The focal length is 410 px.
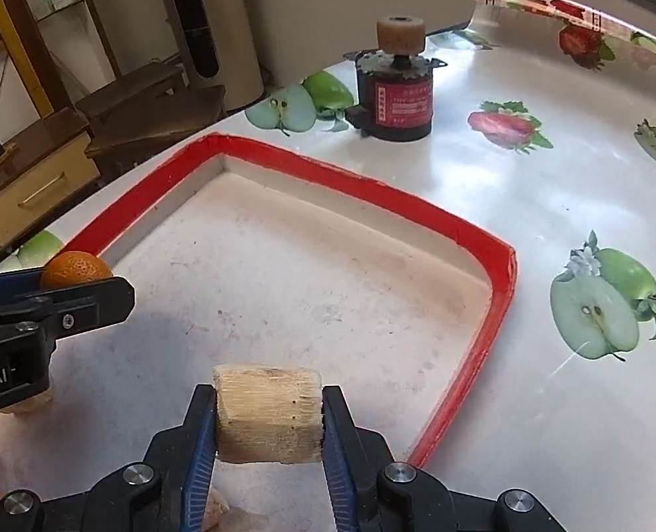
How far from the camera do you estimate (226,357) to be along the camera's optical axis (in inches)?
6.99

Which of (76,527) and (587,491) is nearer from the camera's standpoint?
(76,527)

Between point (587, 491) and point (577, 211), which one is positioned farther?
point (577, 211)

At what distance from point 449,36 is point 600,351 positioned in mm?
405

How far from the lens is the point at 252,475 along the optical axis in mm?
143

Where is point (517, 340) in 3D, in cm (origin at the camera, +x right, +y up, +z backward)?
(9.2, -3.4, -17.9)

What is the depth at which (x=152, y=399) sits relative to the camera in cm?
16.4

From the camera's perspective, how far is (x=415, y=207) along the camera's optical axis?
20.0cm

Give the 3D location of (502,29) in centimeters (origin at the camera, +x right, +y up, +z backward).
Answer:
(23.4, 30.3, -42.4)

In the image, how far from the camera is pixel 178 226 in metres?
0.236

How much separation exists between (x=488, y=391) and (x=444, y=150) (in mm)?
182

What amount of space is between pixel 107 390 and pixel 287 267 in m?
0.110

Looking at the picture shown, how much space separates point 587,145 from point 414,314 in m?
0.243

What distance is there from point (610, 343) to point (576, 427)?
0.053 meters

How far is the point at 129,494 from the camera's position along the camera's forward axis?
6.1cm

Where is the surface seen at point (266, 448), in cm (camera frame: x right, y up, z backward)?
(-1.6, -5.1, -10.5)

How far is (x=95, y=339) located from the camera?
0.609 feet

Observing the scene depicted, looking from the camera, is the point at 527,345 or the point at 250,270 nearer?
the point at 527,345

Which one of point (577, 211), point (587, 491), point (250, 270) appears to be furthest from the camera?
point (577, 211)

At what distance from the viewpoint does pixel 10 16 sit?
106.3 centimetres

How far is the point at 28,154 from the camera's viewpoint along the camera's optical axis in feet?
4.238

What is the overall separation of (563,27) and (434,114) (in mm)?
277

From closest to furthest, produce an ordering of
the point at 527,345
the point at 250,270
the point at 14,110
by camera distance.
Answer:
1. the point at 527,345
2. the point at 250,270
3. the point at 14,110
